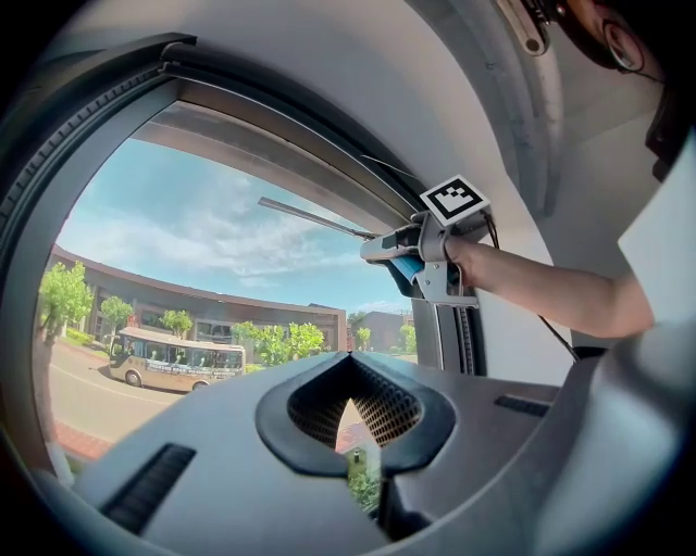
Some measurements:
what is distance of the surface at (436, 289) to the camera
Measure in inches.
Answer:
7.2 inches
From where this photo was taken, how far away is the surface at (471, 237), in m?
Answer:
0.197 metres
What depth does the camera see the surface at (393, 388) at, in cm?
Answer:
6.6 centimetres
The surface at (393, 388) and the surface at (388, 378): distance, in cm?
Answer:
0.5 centimetres
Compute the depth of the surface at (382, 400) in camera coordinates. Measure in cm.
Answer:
7.3 centimetres
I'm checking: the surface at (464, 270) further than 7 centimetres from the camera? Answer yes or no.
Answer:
Yes
